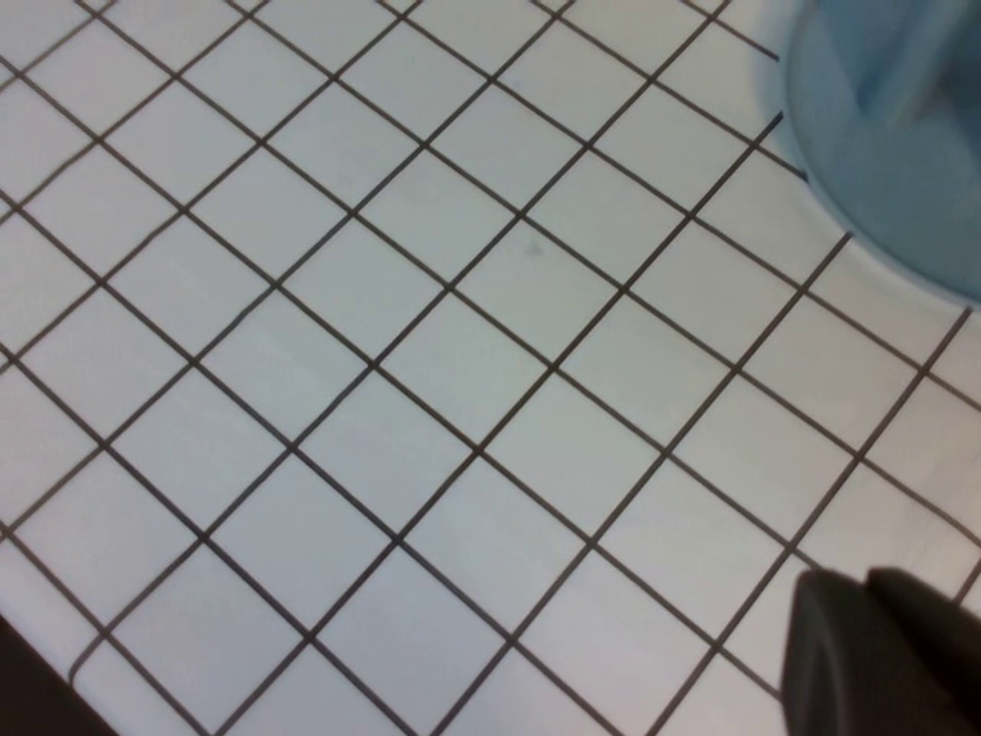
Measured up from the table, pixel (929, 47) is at 3.9 centimeters.
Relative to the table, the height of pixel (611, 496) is 0.0 centimeters.
